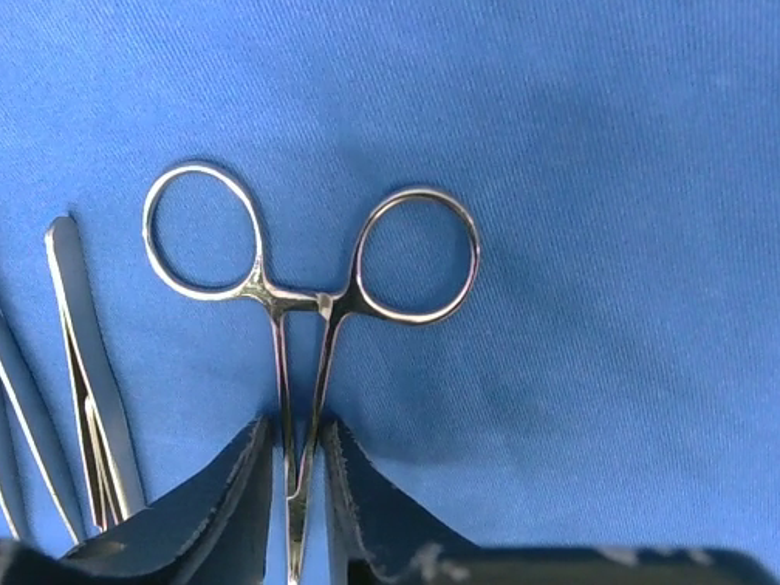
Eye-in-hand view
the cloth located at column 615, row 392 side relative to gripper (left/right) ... Right.
